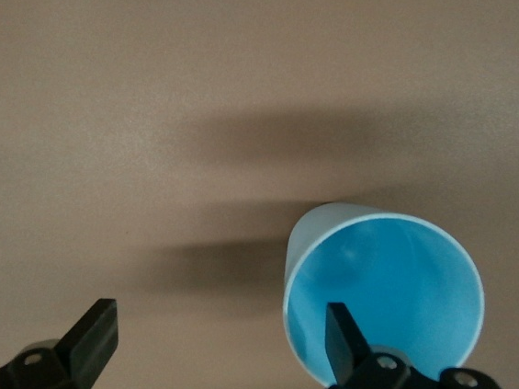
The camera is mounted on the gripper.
sideways alignment to the small light-blue tapered plastic cup:
Right by 4 inches.
the small light-blue tapered plastic cup observed depth:
7 inches.
